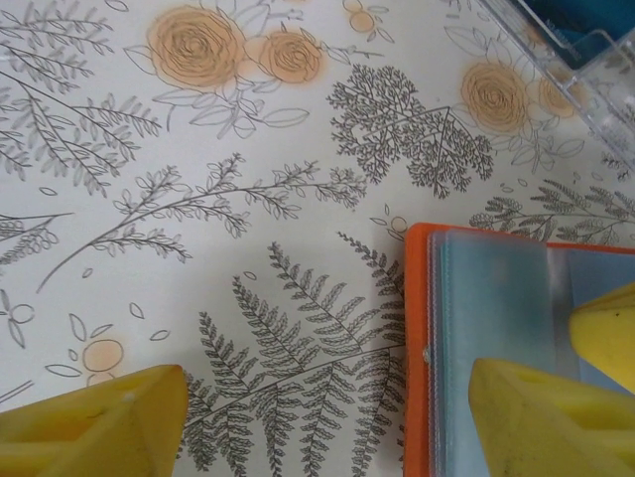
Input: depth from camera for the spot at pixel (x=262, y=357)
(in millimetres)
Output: 147 millimetres.
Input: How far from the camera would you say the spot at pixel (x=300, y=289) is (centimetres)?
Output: 15.5 centimetres.
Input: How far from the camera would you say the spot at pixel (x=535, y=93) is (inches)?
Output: 8.1 inches.
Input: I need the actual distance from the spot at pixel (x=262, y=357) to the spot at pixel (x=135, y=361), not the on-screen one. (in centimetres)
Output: 4.5 centimetres.
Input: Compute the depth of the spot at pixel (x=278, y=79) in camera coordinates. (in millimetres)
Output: 172 millimetres.
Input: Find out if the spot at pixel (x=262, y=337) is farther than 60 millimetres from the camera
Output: Yep.
